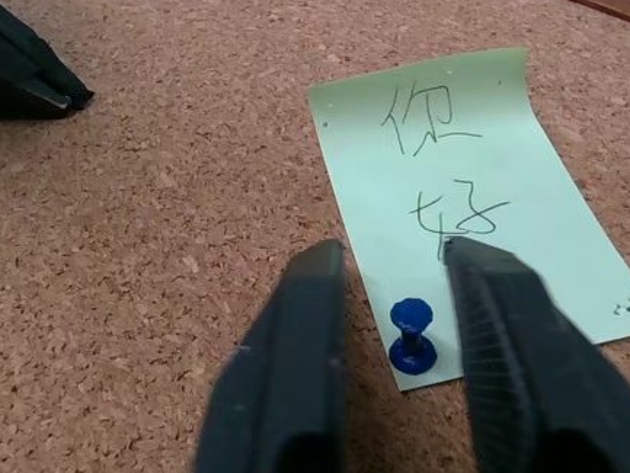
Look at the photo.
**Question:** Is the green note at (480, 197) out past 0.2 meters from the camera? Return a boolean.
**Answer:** False

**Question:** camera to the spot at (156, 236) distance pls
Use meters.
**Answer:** ~0.118 meters.

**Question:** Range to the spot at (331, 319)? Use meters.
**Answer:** ~0.077 meters.

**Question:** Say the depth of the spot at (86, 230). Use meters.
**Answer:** ~0.120 meters.

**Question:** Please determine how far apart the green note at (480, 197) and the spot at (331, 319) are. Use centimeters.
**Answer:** ~5.9 centimeters.

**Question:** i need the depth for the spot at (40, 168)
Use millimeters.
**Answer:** ~133 millimeters.

